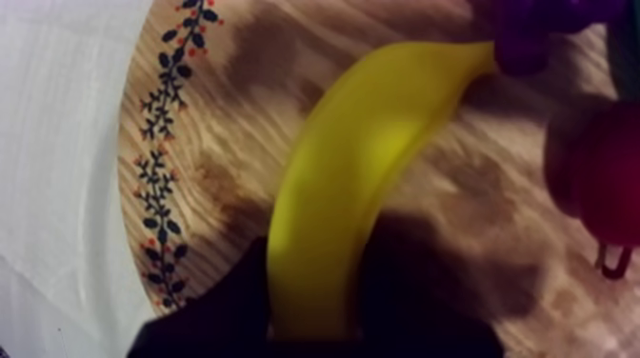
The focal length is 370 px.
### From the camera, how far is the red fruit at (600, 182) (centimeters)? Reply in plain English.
The estimated depth of the red fruit at (600, 182) from the camera is 8.6 cm.

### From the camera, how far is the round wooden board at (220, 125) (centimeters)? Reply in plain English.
The estimated depth of the round wooden board at (220, 125) from the camera is 13.7 cm.

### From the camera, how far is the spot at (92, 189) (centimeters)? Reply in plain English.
The estimated depth of the spot at (92, 189) from the camera is 16.2 cm.

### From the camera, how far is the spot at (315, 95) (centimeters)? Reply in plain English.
The estimated depth of the spot at (315, 95) from the camera is 13.2 cm.

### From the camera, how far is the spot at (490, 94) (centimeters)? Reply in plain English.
The estimated depth of the spot at (490, 94) from the camera is 12.1 cm.

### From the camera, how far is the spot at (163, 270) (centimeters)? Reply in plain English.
The estimated depth of the spot at (163, 270) from the camera is 14.4 cm.

